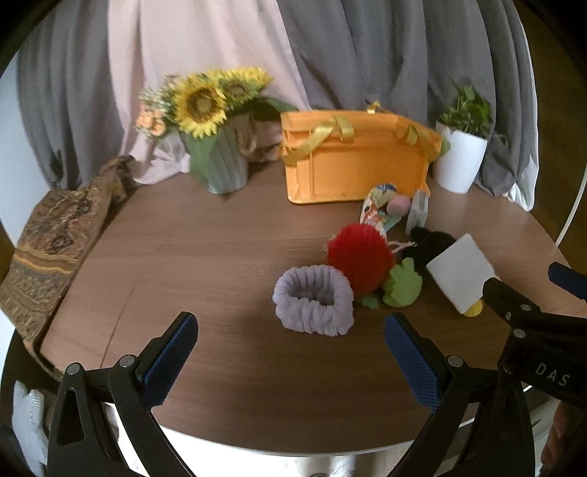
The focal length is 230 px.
What's the distance from my viewpoint to the surface at (163, 189)?
Answer: 525 mm
i need the depth for the surface at (480, 269)
Answer: 202 mm
Distance from camera to the surface at (423, 378): does it exceed 140 mm? True or false?
Answer: false
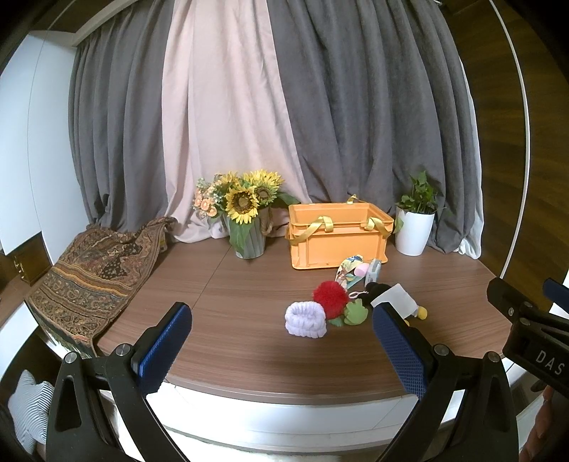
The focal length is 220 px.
What's the distance from my viewpoint to the surface at (433, 381)?
Answer: 48 mm
i need the depth for the surface at (462, 232)
Answer: 569 mm
Distance from camera to the surface at (350, 389): does it exceed 100 mm? True or false?
Answer: true
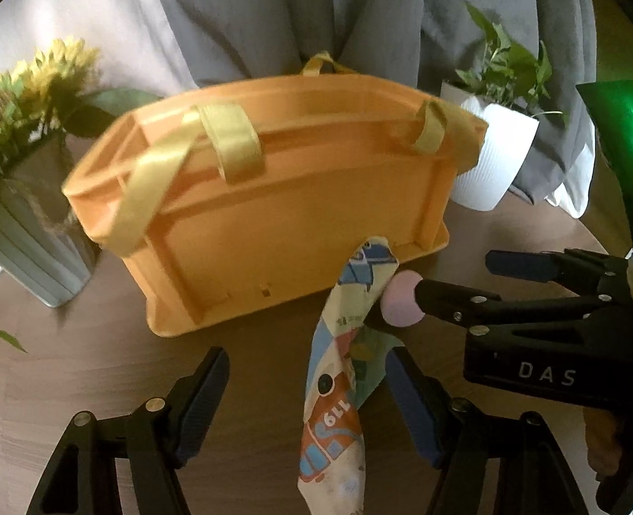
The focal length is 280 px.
What's the distance from my viewpoint to the surface at (385, 478)?
Answer: 125 mm
i need the depth for the surface at (518, 227)
Answer: 312 mm
Distance from camera to the surface at (506, 218): does it exceed 170 mm? True or false?
Answer: true
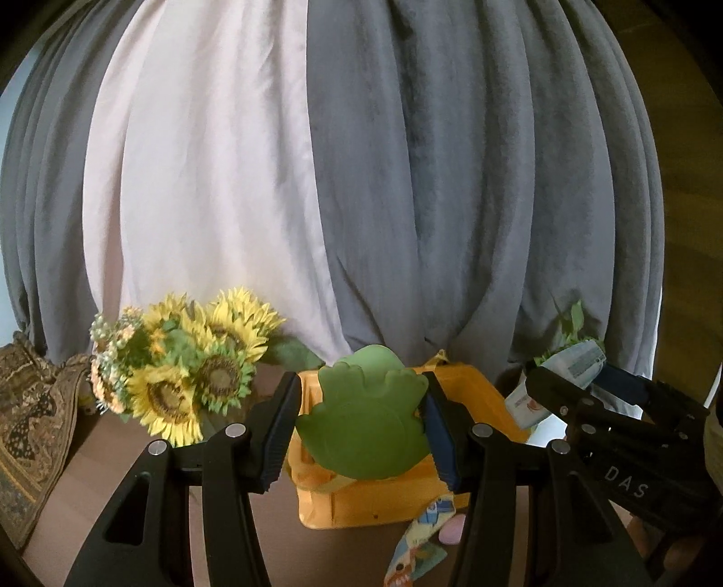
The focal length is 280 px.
What's the distance from my viewpoint to the surface at (389, 494)?
Answer: 275 mm
i need the depth for the surface at (506, 524)
Answer: 40 mm
Distance from camera to the surface at (213, 162): does it exceed 800 mm? True or false?
Answer: false
